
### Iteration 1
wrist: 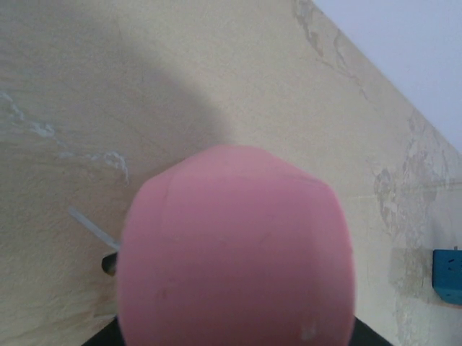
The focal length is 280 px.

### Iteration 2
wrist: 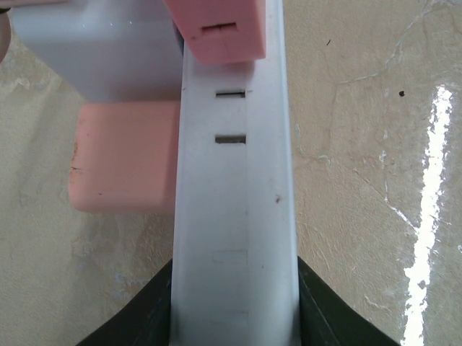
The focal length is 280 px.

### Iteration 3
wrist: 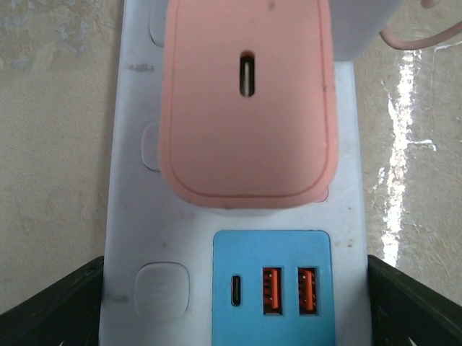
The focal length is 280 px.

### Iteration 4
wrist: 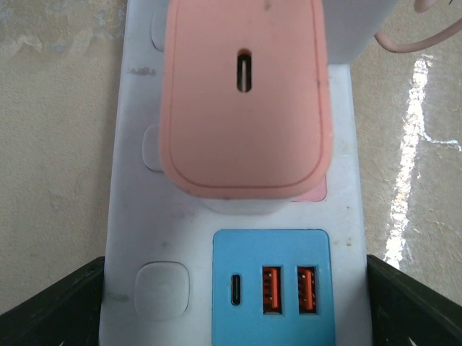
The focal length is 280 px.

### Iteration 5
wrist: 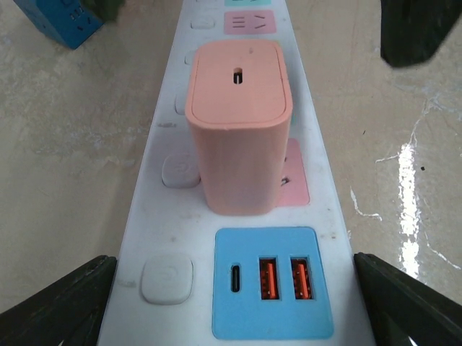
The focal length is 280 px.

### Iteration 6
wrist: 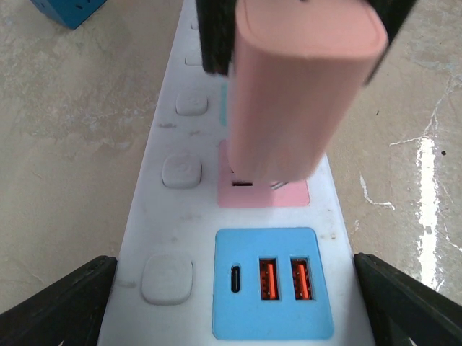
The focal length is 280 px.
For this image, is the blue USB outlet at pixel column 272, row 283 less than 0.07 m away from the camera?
no
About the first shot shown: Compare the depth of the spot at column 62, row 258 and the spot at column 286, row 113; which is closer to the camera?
the spot at column 62, row 258
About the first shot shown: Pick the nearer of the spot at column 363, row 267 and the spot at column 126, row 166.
the spot at column 126, row 166
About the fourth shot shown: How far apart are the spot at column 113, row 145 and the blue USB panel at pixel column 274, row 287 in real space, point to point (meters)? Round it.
0.11 m
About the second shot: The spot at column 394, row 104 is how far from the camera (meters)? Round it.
0.15 m
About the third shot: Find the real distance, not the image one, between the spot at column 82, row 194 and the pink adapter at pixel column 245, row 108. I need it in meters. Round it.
0.11 m
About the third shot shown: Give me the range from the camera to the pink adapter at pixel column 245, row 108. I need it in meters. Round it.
0.06 m
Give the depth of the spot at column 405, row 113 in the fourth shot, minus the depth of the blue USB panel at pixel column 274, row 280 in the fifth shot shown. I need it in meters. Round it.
0.05 m
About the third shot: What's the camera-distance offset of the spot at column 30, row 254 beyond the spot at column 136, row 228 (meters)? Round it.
0.05 m
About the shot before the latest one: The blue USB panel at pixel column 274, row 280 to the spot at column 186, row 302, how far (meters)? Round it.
0.03 m
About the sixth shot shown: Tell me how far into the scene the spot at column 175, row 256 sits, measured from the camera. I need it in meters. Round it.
0.09 m
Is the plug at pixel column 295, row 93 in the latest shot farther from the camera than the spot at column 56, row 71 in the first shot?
no
